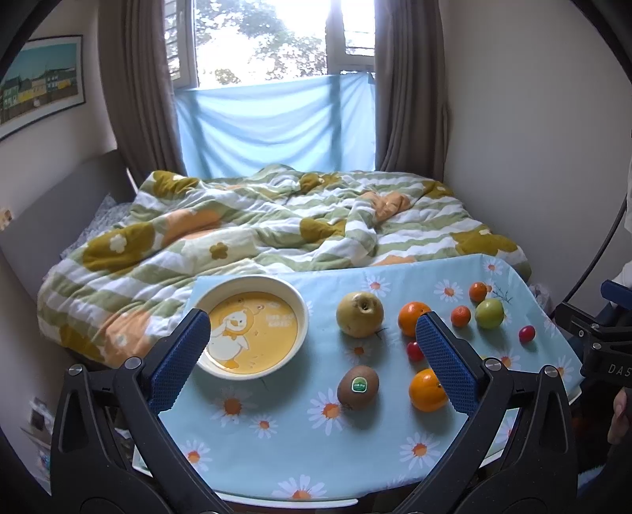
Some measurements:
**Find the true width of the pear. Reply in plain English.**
Probably around 0.071 m.

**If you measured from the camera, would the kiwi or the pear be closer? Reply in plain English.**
The nearer one is the kiwi.

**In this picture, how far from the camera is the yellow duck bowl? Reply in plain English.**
0.357 m from the camera.

